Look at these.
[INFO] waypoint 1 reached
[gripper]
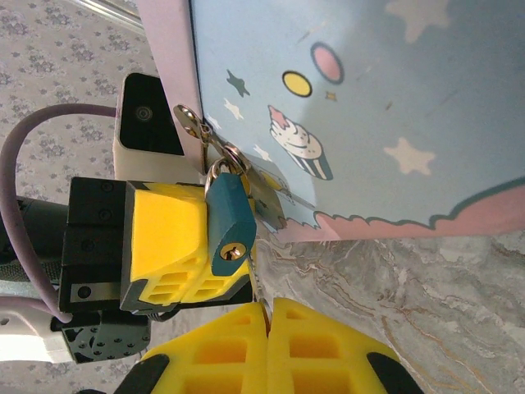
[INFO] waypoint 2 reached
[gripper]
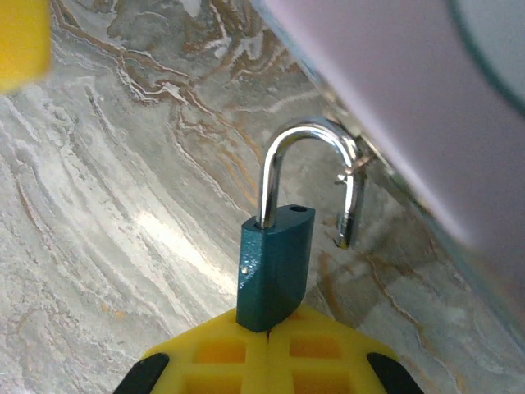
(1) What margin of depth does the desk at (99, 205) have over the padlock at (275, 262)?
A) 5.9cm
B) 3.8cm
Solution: A
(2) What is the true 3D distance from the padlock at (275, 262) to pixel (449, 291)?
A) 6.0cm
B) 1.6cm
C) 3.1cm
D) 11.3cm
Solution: A
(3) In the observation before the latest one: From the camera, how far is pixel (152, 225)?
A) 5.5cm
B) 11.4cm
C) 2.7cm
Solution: B
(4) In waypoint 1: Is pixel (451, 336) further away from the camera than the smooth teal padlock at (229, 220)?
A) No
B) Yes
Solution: B
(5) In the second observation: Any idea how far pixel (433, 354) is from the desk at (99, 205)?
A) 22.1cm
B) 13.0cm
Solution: B
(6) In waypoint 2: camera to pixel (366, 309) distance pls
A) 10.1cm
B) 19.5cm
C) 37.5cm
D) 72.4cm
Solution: A
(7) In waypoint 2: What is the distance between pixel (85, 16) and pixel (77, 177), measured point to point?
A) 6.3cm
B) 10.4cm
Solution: A
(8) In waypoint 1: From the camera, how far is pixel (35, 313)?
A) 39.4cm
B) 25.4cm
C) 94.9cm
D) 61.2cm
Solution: B
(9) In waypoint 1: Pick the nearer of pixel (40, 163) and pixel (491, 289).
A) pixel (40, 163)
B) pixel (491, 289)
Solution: B
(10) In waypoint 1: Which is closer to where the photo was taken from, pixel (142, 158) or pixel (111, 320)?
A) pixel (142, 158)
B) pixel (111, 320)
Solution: A
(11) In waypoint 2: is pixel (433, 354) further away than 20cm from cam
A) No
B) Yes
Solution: A
